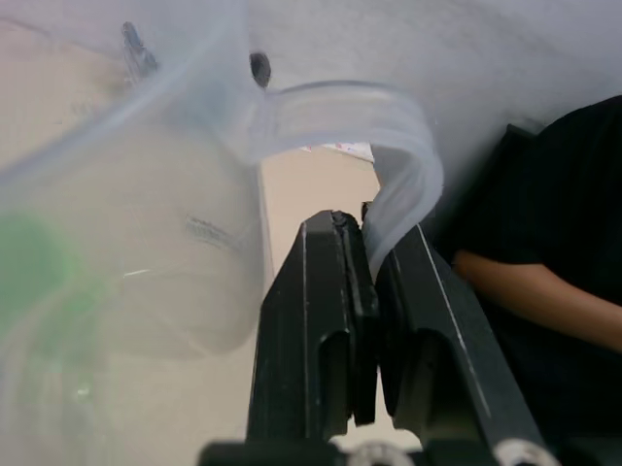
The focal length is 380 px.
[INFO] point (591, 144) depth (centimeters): 60.0
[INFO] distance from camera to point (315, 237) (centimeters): 6.9
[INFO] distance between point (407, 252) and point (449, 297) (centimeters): 1.0
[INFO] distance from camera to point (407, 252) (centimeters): 6.4
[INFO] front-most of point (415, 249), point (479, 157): point (415, 249)
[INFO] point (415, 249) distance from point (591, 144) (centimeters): 70.1
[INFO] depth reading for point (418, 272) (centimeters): 6.2
